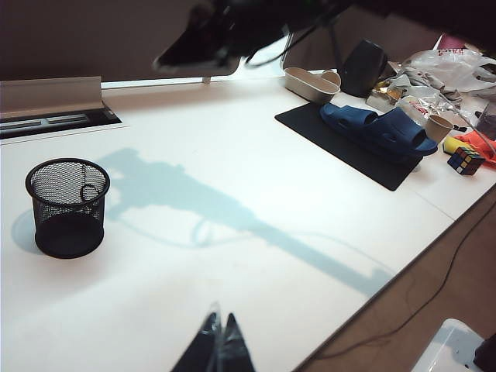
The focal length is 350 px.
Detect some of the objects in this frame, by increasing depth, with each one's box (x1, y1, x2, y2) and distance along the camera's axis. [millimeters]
black mesh pen holder: [26, 158, 109, 259], 473 mm
blue slipper: [320, 103, 437, 157], 891 mm
paper cup: [424, 115, 454, 143], 975 mm
black mat: [275, 103, 422, 191], 1000 mm
rubik's cube: [448, 146, 485, 175], 1007 mm
beige plastic container: [284, 67, 340, 104], 1087 mm
yellow object: [443, 136, 473, 154], 1109 mm
clear plastic bag: [395, 95, 432, 126], 1113 mm
orange cloth: [454, 131, 496, 169], 1169 mm
black speaker: [338, 40, 388, 98], 1278 mm
clear plastic bag: [403, 49, 496, 94], 1571 mm

